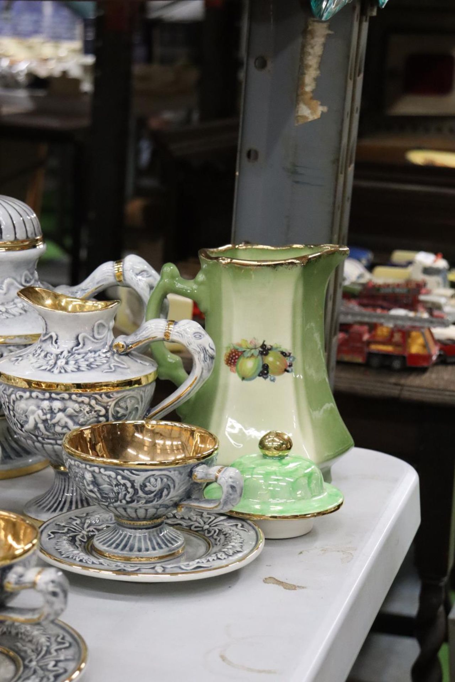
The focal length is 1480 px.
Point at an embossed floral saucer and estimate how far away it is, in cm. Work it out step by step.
Position in the image: (193, 563)
Edge pixels: (42, 547), (261, 547)
Span in pixels = 261 - 42 = 219 px
True span ≈ 14.9 cm
Distance from the camera = focal length × true span / span in pixels = 1480 × 14.9 / 219 = 100.7 cm
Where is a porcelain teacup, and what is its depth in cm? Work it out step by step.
Position in the image: (146, 481)
Edge pixels: (68, 472), (241, 492)
Span in pixels = √((241 - 68)² + (492 - 472)²) = 174 px
True span ≈ 11.7 cm
Distance from the camera = focal length × true span / span in pixels = 1480 × 11.7 / 174 = 99.5 cm
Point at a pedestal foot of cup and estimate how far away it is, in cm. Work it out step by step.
Position in the image: (139, 542)
Edge pixels: (92, 543), (184, 541)
Span in pixels = √((184 - 92)² + (543 - 541)²) = 92 px
True span ≈ 6.2 cm
Distance from the camera = focal length × true span / span in pixels = 1480 × 6.2 / 92 = 99.7 cm
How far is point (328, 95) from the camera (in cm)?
125.2
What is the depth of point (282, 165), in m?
1.291
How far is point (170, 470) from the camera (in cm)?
96.5
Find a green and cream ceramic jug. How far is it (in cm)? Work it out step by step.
Position in the image: (262, 348)
Edge pixels: (241, 244), (303, 455)
Span in pixels = √((303 - 241)² + (455 - 244)²) = 220 px
True span ≈ 16.8 cm
Distance from the camera = focal length × true span / span in pixels = 1480 × 16.8 / 220 = 113.0 cm
